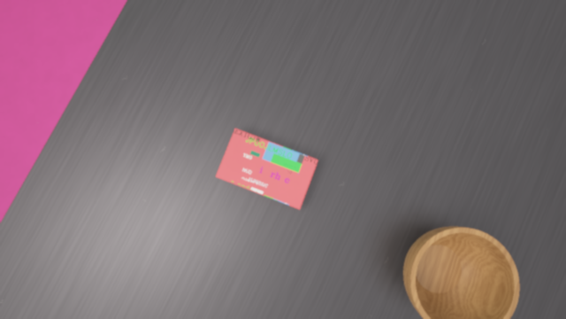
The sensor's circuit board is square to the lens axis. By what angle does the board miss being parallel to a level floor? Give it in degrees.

5°

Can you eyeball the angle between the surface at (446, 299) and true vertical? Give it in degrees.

45°

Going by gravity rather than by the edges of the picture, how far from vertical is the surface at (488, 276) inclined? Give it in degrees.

25°

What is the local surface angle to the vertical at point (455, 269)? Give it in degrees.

90°

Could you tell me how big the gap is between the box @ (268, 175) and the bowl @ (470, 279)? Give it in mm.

94 mm

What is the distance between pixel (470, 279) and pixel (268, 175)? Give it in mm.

195 mm

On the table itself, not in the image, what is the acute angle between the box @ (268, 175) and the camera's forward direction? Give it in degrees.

69°

